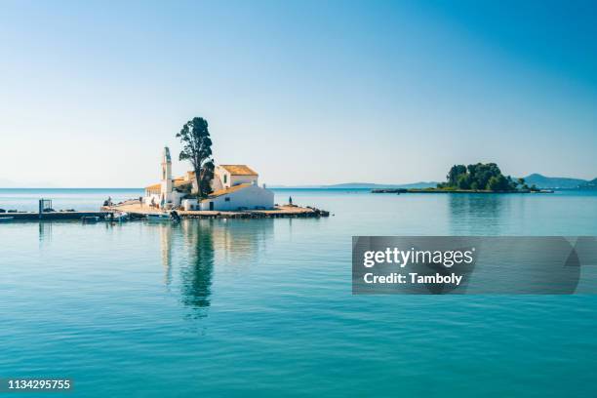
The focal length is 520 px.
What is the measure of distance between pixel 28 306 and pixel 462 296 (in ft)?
73.1

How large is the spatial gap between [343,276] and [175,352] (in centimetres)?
1669

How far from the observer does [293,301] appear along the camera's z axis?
26.1 m

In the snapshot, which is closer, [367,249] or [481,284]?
[481,284]

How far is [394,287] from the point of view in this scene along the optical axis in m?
29.8

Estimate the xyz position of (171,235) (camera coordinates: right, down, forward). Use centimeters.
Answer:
(-1540, 443, 6234)

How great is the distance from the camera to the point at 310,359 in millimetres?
17703

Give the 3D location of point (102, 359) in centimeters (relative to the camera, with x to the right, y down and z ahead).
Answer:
(-670, 549, 1764)

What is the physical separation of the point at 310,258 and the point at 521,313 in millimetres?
20180

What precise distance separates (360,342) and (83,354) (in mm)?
10010

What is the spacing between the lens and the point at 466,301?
1040 inches

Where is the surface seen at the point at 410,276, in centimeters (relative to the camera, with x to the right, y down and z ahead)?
(761, 529, 3512)

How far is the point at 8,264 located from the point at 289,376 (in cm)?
3204

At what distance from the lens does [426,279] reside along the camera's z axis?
33.8 m

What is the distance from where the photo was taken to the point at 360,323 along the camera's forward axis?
874 inches

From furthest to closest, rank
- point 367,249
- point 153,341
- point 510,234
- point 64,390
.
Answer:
point 510,234 → point 367,249 → point 153,341 → point 64,390

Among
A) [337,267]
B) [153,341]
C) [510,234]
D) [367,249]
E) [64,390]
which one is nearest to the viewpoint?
[64,390]

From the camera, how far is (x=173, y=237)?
60.0 meters

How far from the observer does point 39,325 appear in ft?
72.2

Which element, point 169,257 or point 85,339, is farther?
point 169,257

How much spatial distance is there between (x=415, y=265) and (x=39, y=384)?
100 ft

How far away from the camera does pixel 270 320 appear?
22.6 metres

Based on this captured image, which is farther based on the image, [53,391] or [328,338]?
[328,338]
